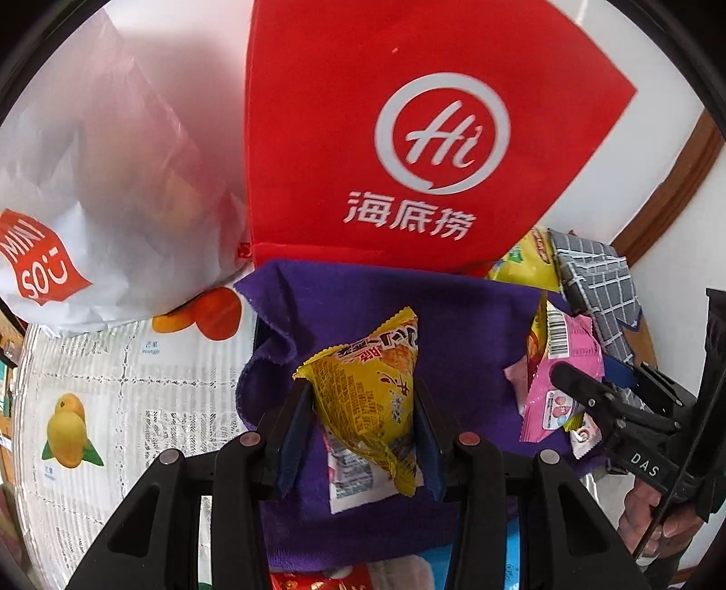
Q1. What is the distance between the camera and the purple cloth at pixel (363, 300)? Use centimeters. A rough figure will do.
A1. 23 centimeters

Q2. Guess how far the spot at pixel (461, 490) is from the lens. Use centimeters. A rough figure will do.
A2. 6 centimeters

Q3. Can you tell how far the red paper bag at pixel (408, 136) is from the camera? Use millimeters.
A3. 131 millimeters

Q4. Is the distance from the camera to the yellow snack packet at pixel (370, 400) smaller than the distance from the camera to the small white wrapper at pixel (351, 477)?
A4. yes

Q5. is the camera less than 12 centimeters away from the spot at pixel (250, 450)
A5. yes

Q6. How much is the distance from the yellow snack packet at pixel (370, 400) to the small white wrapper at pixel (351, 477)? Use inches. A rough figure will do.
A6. 3 inches

